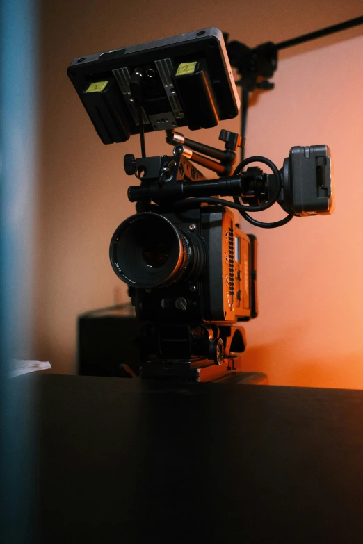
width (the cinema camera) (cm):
27.3
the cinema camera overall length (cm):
42.5
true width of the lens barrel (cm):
9.0
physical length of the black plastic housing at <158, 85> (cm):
18.6
